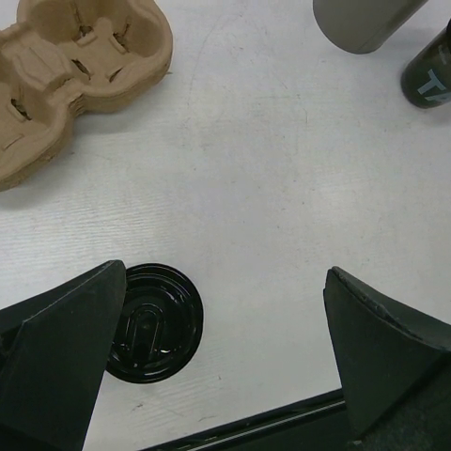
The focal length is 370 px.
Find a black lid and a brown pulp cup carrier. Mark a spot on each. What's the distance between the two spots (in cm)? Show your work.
Black lid: pixel (159, 331), depth: about 30.8 cm
Brown pulp cup carrier: pixel (15, 86), depth: about 28.8 cm
Gap across the image: about 22.6 cm
Depth gap = 30.8 - 28.8 = 2.0 cm
Total distance = sqrt(gap across the image^2 + depth gap^2) = sqrt(22.6^2 + 2.0^2) = 22.7 cm
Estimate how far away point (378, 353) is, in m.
0.091
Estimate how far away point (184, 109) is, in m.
0.371
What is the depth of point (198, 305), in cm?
31.5
